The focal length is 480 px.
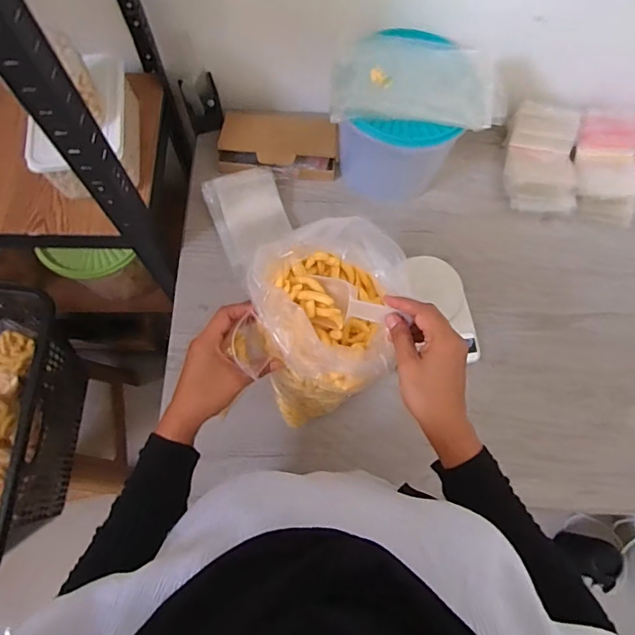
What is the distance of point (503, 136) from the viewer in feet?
3.023

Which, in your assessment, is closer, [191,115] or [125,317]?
[191,115]

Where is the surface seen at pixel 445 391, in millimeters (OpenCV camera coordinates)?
(118, 68, 447)

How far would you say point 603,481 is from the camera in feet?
2.358

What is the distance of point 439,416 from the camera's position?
44.6cm

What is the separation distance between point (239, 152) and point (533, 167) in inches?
20.29

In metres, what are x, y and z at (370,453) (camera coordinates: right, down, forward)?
(0.081, 0.206, 0.735)

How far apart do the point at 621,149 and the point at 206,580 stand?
0.963 m

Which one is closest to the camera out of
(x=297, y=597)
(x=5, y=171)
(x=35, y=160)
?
(x=297, y=597)

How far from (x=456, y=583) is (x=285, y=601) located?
0.112 meters

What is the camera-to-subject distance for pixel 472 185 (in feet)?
2.899

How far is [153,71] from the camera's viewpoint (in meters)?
0.810

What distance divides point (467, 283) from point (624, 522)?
99.6 centimetres

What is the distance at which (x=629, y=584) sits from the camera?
1296mm

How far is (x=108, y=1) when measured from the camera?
77.9cm

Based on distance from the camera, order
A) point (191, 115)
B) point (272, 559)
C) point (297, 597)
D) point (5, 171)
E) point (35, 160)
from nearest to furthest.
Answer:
point (297, 597), point (272, 559), point (35, 160), point (5, 171), point (191, 115)

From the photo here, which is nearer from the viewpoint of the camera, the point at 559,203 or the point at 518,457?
the point at 518,457

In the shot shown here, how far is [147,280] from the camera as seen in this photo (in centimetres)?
105.6

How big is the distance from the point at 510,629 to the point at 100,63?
32.60 inches

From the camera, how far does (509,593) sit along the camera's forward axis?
11.37 inches

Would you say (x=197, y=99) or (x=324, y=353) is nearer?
(x=324, y=353)

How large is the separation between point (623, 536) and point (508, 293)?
97.4 centimetres

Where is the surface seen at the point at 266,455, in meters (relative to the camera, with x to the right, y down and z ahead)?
(-0.077, 0.206, 0.726)
